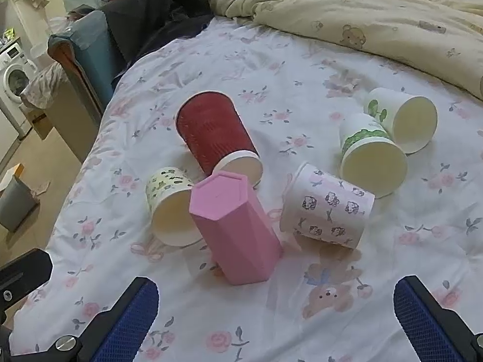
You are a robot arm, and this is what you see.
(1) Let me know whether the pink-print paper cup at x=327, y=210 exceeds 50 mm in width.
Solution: yes
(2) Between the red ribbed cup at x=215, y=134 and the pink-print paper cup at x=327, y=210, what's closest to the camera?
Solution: The pink-print paper cup, I think.
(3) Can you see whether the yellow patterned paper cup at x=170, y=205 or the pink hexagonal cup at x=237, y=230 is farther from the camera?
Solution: My answer is the yellow patterned paper cup.
